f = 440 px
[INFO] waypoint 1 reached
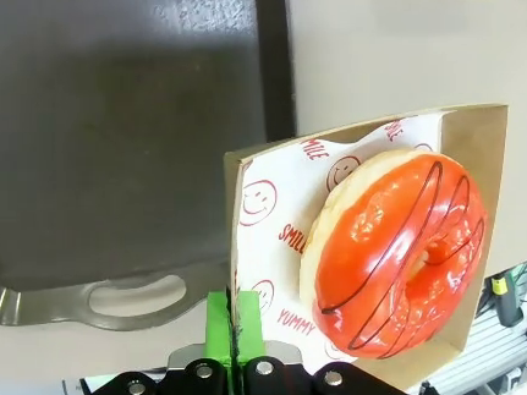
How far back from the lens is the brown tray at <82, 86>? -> 0.288 m
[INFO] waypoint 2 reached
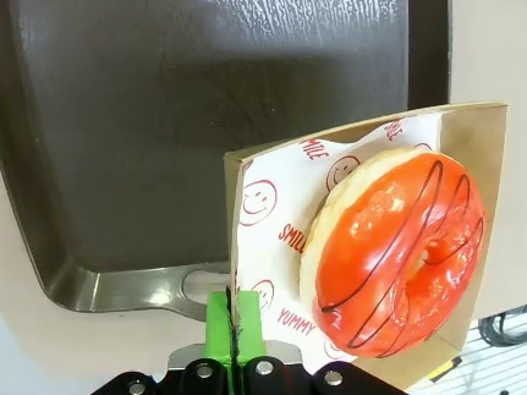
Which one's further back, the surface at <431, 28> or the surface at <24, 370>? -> the surface at <24, 370>
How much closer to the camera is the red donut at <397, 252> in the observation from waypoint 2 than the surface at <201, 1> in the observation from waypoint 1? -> 0.130 m
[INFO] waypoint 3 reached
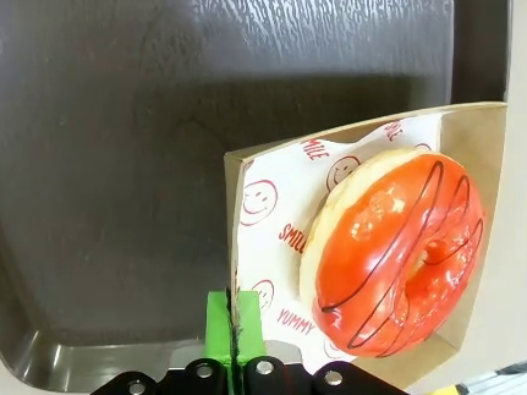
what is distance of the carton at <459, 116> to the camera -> 0.184 m
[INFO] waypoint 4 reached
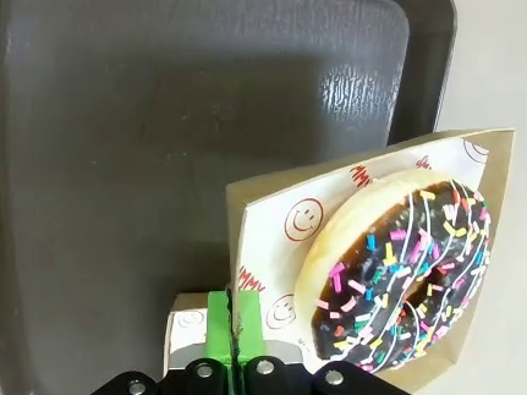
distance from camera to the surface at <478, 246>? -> 0.153 m
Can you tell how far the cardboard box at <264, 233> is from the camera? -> 0.126 m
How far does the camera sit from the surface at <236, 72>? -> 0.251 m
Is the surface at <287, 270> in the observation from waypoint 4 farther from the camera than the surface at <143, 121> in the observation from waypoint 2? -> no
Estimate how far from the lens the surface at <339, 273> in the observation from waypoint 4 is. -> 0.126 m
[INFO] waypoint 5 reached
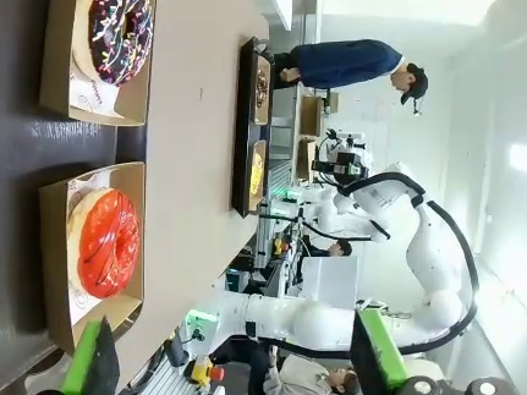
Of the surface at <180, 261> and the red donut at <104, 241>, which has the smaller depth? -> the red donut at <104, 241>
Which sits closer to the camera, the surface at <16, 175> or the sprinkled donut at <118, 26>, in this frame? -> the surface at <16, 175>
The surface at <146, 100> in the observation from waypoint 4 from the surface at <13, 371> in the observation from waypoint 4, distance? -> 0.242 m
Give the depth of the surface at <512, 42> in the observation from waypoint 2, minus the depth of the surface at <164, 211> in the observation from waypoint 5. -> -0.289 m
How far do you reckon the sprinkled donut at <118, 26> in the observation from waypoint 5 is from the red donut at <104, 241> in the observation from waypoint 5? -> 0.172 m
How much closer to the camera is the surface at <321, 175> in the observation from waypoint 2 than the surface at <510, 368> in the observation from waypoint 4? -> 0.292 m
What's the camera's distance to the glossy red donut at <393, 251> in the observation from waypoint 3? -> 0.155 m
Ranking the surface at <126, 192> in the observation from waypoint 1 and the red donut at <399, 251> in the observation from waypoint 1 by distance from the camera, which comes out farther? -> the surface at <126, 192> in the observation from waypoint 1
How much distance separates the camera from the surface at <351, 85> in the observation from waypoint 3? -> 0.203 m
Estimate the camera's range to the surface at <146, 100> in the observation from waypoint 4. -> 0.247 m
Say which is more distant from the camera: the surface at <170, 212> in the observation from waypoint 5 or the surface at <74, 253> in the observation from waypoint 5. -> the surface at <170, 212> in the observation from waypoint 5
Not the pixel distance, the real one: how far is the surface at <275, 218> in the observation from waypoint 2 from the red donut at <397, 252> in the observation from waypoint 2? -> 0.046 m
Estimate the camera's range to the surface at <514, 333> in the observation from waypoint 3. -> 0.323 m
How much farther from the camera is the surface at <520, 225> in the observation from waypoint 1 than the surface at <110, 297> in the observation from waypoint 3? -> 0.245 m
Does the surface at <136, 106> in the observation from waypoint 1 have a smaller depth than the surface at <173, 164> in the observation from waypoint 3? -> no
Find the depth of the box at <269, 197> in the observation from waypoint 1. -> 0.149 m
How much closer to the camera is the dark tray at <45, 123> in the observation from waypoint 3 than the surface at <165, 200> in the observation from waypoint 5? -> 0.372 m
